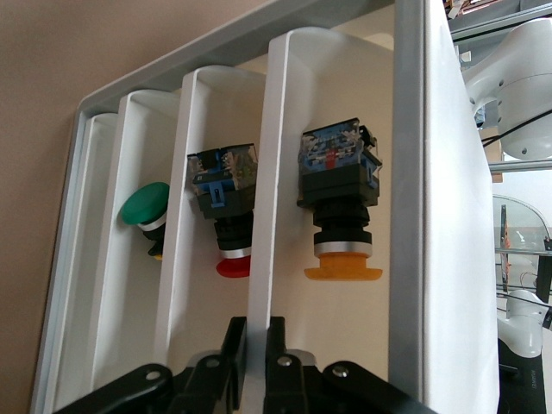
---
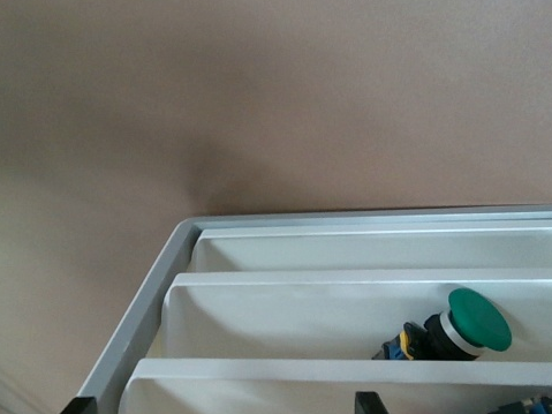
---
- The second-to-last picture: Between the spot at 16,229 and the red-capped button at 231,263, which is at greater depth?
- The spot at 16,229.
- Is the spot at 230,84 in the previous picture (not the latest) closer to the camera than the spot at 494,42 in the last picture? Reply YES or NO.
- YES.
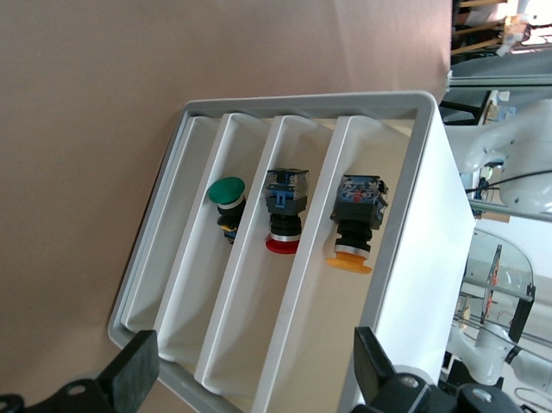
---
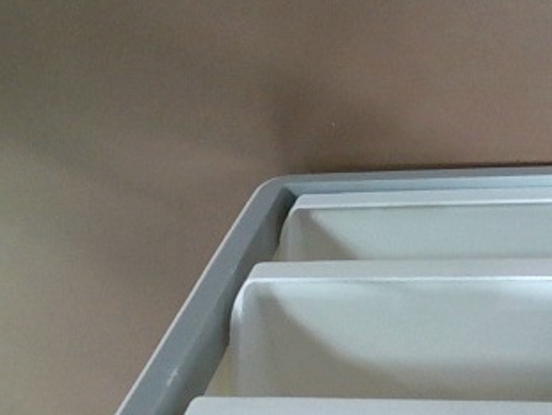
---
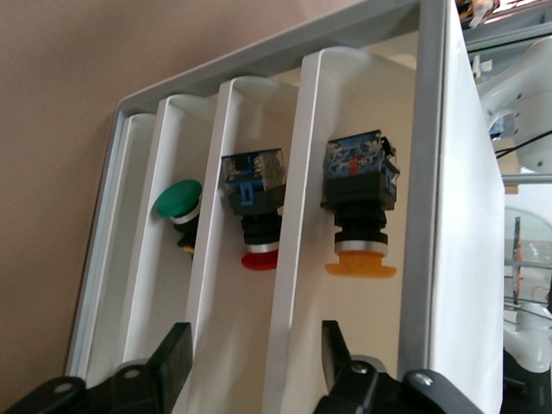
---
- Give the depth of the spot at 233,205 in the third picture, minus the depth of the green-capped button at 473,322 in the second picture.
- 4.3 in.
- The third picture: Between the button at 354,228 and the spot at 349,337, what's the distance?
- About 3.5 in.
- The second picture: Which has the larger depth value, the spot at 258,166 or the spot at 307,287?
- The spot at 258,166.
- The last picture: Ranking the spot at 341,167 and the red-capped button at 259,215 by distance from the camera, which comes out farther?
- The red-capped button at 259,215.
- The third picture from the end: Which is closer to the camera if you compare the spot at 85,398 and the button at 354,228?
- The spot at 85,398.
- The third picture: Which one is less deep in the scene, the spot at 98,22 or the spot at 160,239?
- The spot at 98,22.
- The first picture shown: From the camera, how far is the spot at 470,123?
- About 8.8 in.
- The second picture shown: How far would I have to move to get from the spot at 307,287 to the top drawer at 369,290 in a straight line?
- About 1.4 in.
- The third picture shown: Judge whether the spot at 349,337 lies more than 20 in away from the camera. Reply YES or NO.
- NO.
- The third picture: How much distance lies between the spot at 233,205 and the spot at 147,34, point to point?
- About 8.0 in.
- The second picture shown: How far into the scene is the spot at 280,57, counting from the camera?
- About 11.3 in.
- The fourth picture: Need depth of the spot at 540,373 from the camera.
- About 9.7 in.
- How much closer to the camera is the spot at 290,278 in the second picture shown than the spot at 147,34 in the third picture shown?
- 3.6 in.
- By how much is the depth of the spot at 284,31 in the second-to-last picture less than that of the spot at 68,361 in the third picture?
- 1.8 in.
